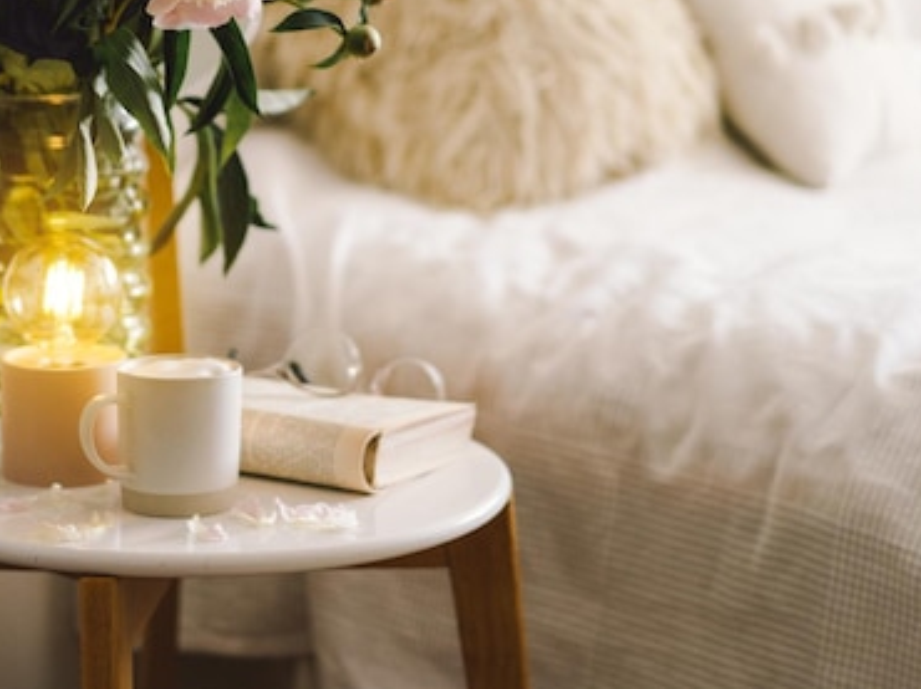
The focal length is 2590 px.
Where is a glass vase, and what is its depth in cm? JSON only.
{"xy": [38, 202], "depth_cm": 169.9}
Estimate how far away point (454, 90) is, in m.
2.250
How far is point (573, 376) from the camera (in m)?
1.887
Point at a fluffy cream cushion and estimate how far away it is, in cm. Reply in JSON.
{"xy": [496, 18], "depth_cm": 227.6}
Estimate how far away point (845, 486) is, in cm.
172.3
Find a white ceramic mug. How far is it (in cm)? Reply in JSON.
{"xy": [170, 434], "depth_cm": 154.9}
